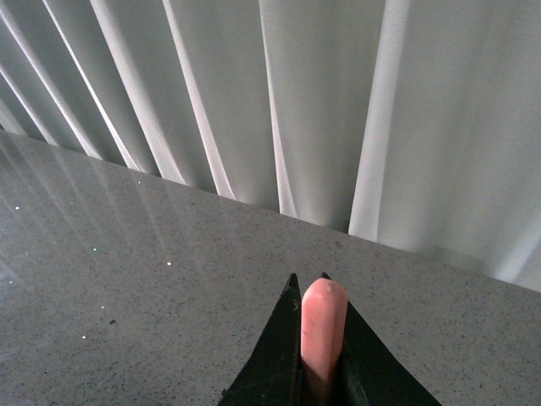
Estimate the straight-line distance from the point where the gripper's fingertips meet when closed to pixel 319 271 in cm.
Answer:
38.4

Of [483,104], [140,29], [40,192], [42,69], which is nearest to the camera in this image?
[483,104]

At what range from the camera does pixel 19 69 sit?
0.73 meters

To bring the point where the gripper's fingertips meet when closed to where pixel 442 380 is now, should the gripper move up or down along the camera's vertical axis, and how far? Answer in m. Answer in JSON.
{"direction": "down", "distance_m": 0.156}

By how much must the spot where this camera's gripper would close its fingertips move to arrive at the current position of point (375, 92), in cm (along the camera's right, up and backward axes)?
(9.9, 13.9, -24.0)

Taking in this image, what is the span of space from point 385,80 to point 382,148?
8.1 cm

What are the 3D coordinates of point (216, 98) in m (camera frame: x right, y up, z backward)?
(-0.078, 0.157, -0.483)

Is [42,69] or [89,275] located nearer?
[89,275]

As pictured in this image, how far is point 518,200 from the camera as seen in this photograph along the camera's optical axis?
390 mm

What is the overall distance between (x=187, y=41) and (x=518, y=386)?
20.99 inches

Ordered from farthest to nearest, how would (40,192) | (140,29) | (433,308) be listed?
(40,192), (140,29), (433,308)

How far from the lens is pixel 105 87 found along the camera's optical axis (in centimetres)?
60.7

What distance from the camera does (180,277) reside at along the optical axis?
1.632 feet

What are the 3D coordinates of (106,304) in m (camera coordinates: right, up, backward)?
(-0.234, -0.139, -0.476)

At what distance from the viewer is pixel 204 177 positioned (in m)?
0.66

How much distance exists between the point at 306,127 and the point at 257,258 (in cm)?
20.6

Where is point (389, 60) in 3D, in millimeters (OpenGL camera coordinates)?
(110, 137, -311)

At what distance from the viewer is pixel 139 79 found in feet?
1.75

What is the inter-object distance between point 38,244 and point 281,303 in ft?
2.20

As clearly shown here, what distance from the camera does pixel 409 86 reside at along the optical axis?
0.33 metres

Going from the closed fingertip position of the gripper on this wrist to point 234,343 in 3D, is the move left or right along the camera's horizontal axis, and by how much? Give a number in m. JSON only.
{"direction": "left", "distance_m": 0.052}

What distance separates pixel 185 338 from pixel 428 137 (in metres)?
0.37

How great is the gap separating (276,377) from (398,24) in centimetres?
31.5

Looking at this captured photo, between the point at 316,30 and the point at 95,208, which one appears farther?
the point at 95,208

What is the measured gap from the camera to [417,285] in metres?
0.43

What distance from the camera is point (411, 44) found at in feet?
0.98

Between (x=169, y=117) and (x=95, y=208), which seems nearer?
(x=169, y=117)
